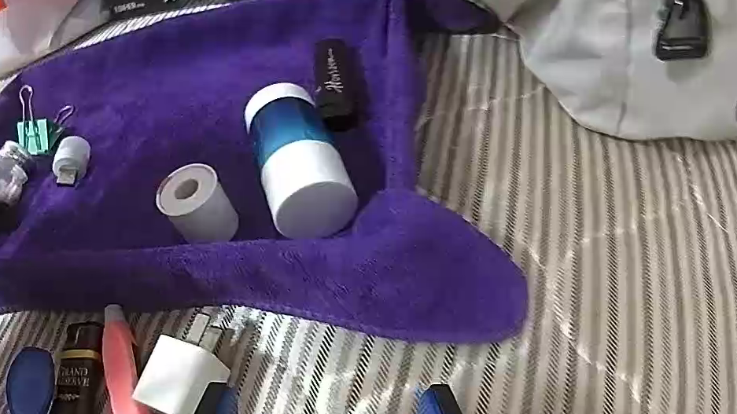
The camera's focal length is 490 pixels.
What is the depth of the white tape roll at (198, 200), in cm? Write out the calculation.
Physical span: about 2.7 cm
Edge pixels: (171, 222), (225, 193)
Span in pixels = sqrt((225 - 171)^2 + (222 - 193)^2) = 61 px
Distance from the camera = focal length * physical span / span in pixels = 490 * 2.7 / 61 = 21.7 cm
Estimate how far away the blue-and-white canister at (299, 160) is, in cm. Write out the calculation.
Physical span: about 3.5 cm
Edge pixels: (258, 174), (336, 148)
Span in pixels = sqrt((336 - 258)^2 + (174 - 148)^2) = 82 px
Distance from the camera = focal length * physical span / span in pixels = 490 * 3.5 / 82 = 20.9 cm
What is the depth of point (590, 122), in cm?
21.4
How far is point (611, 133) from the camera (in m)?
0.210
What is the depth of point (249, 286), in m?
0.187
